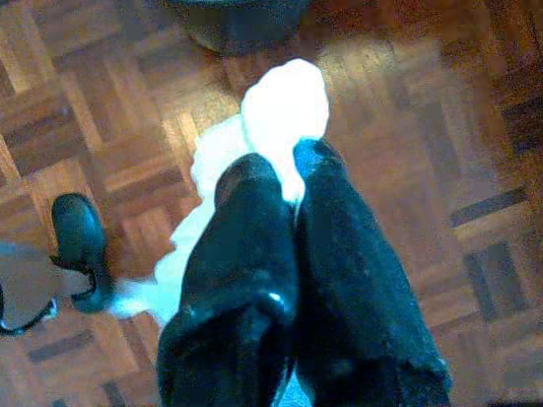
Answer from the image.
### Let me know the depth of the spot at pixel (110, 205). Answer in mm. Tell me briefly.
Roughly 653 millimetres from the viewpoint.

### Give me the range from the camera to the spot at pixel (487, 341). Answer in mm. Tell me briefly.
686 millimetres.

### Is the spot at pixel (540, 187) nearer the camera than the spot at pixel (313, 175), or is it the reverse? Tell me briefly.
Looks like the spot at pixel (313, 175).

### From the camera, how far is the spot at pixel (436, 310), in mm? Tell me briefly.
Maybe 681 millimetres.

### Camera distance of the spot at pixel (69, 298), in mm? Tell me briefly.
Looks like 664 millimetres.

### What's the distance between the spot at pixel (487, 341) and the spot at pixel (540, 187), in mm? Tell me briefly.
Best guess: 277 millimetres.

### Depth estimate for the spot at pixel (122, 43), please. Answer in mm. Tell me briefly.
Depth: 623 millimetres.

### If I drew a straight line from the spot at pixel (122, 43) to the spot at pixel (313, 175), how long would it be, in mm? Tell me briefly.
652 millimetres or so.

